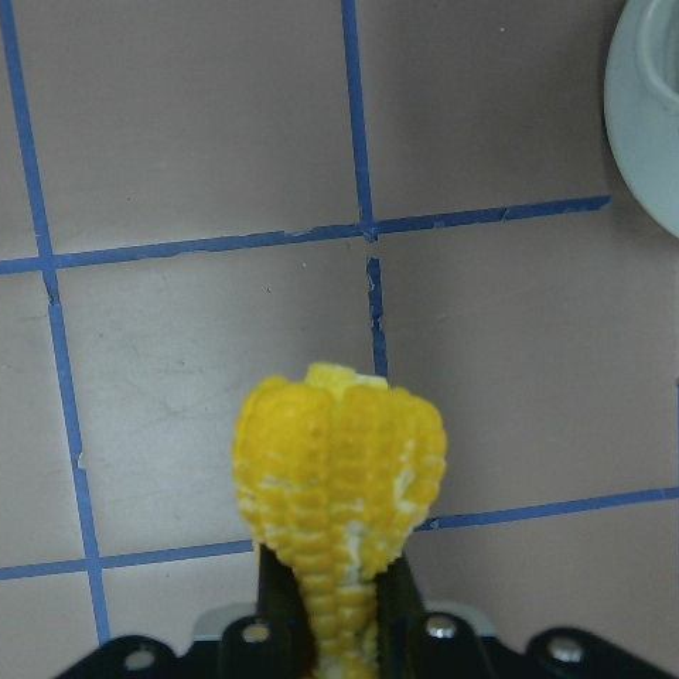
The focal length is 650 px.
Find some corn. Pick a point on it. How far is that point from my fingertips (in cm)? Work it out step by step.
Where the fingertips would meet: at (327, 576), depth ≈ 16.0 cm
Corn: at (337, 451), depth ≈ 14.1 cm
Ahead = object depth - fingertip depth = 14.1 - 16.0 = -1.9 cm
Right of the fingertips ≈ 0.1 cm
Down from the fingertips ≈ -3.4 cm
Total distance = √(ahead² + right² + down²) = √((-1.9)² + 0.1² + (-3.4)²) = 3.9 cm
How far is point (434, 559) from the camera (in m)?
0.529
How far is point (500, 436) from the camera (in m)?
0.517
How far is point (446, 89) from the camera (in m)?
0.476
